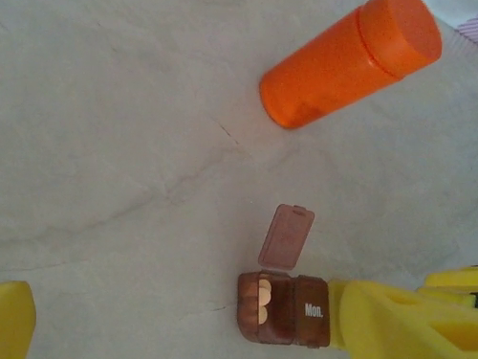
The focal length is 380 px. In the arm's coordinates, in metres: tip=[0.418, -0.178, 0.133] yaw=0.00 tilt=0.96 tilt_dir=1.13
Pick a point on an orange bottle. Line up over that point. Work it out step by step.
Orange bottle: pixel (387, 38)
Where the gripper would land: (68, 305)
Gap right in the image ≈ 0.129 m
Gap up in the image ≈ 0.133 m
Image right, in the arm's axes = (cos(yaw), sin(yaw)) = (cos(0.00), sin(0.00)) = (1.000, 0.000)
Image up, in the arm's axes = (-sin(yaw), cos(yaw)) = (0.000, 1.000)
Move = gap right × image right + gap up × image up = 0.129 × (1.000, 0.000) + 0.133 × (0.000, 1.000) = (0.129, 0.133) m
Goal = tip + move = (0.418, -0.178) + (0.129, 0.133) = (0.547, -0.045) m
Distance to move = √(0.129² + 0.133²) = 0.185 m
Already lined up (within 0.02 m)? 0.185 ≥ 0.02, so no
